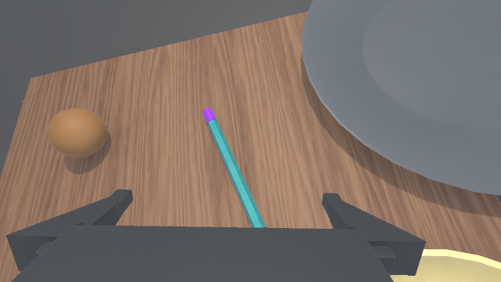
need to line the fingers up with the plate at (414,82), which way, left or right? right
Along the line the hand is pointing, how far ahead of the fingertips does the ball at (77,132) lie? 6.8 centimetres
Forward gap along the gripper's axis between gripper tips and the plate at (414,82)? 7.9 centimetres
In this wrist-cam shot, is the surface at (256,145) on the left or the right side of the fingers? right
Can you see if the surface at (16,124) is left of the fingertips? yep
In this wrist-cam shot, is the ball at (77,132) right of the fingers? nope
